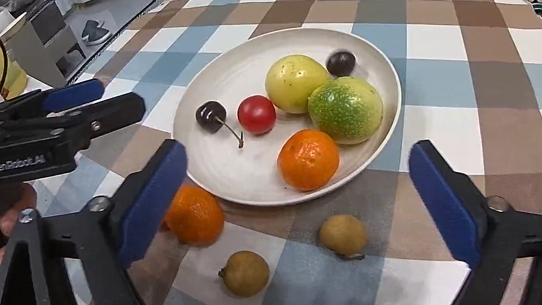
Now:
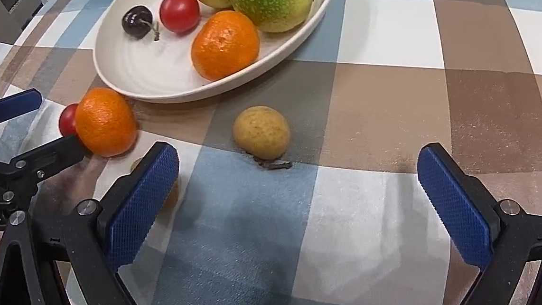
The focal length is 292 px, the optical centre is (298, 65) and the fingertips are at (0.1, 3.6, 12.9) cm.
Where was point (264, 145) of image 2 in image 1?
[346, 245]
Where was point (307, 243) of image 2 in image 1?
out of view
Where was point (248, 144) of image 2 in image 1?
[333, 244]
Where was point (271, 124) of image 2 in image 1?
[353, 230]
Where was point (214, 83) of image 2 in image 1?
[303, 196]
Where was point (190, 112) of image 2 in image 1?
[274, 212]
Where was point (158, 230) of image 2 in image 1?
[246, 304]
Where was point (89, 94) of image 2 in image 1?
[182, 192]
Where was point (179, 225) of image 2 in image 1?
out of view
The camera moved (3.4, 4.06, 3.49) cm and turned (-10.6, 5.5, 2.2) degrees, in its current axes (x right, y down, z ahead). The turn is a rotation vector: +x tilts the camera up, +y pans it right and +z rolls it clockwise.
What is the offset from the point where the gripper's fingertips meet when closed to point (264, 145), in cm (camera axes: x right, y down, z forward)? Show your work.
Match in image 1: (346, 245)
Lens distortion: too large to triangulate
Depth by eye ≈ 13.2 cm
Right of the camera = (x - centre x) · depth / focal length = (264 - 298) · 13.2 / 292 = -1.5 cm
Down from the camera = (y - centre y) · depth / focal length = (145 - 65) · 13.2 / 292 = 3.6 cm
Offset = (right, down, depth) - fingertips = (-1.5, 3.6, 13.2) - (0.1, 3.6, 12.9) = (-1.6, 0.0, 0.3) cm
Between the fingers? yes
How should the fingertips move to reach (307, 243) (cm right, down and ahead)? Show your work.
Match in image 1: out of view, so can't triangulate
Depth by eye ≈ 11.6 cm
Right of the camera ≈ 0.4 cm
Down from the camera ≈ 8.1 cm
Offset = (right, down, depth) - fingertips = (0.4, 8.1, 11.6) - (0.1, 3.6, 12.9) = (0.3, 4.5, -1.3) cm
Between the fingers? no
